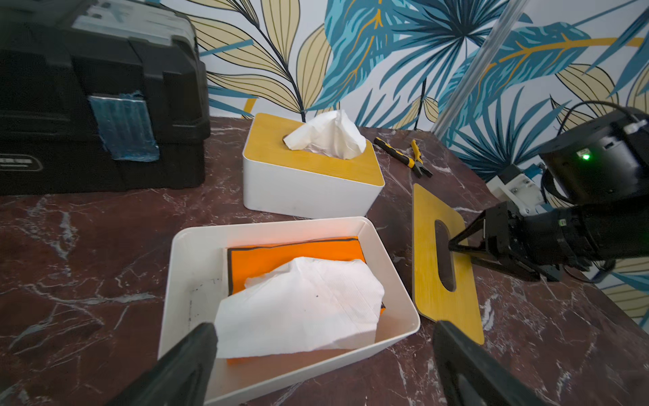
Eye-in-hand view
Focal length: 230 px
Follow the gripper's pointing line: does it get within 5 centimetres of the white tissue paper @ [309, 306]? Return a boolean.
False

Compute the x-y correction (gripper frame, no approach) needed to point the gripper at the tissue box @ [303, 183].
1.2 inches to the left, 1.5 inches down

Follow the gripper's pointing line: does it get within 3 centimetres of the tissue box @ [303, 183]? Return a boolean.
False

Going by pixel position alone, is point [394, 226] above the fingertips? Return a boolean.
True

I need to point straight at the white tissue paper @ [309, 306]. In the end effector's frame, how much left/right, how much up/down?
0.5 inches to the left, 3.2 inches down

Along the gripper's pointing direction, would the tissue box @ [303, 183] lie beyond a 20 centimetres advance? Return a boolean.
True

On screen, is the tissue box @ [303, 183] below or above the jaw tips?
Above

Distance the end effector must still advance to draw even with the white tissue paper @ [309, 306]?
About 3.2 inches

